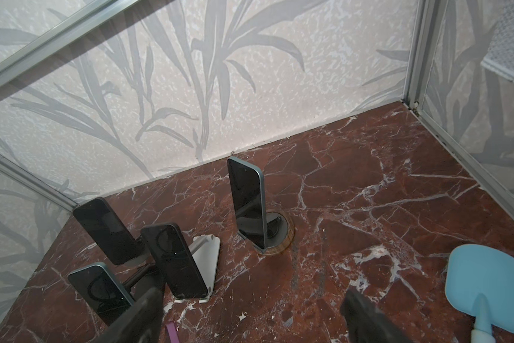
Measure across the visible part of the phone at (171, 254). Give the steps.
True size ~ 14.5 cm
Edge pixels: (156, 224), (193, 298)
Apparent size = sqrt((193 - 156)**2 + (298 - 224)**2) = 83 px
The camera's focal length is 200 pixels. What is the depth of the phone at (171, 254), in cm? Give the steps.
Distance = focal length * true size / apparent size = 200 * 14.5 / 83 = 34.9 cm
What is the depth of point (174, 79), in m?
0.500
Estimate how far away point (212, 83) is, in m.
0.508
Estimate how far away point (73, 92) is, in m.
0.521
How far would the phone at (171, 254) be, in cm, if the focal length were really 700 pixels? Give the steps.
Distance = focal length * true size / apparent size = 700 * 14.5 / 83 = 122.3 cm
